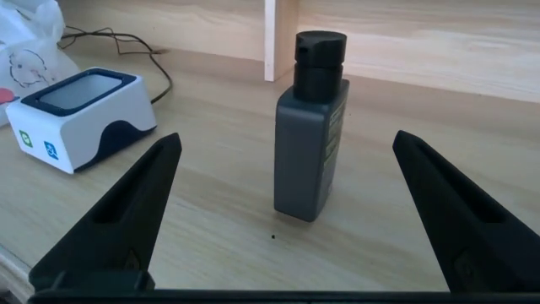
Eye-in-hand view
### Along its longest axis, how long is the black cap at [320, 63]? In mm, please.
41 millimeters

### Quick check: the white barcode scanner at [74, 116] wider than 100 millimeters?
yes

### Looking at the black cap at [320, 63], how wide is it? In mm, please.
27 millimeters

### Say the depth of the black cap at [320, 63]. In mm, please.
154 millimeters

